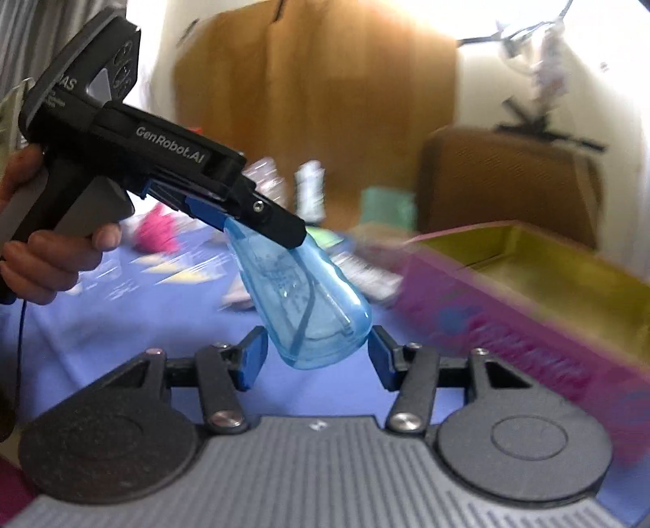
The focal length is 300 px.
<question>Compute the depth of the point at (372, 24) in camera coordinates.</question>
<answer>approx. 45.7 cm</answer>
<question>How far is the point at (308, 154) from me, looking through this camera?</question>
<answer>approx. 62.0 cm</answer>
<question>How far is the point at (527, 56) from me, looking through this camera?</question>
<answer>approx. 34.2 cm</answer>
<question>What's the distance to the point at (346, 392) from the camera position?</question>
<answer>approx. 18.5 cm</answer>
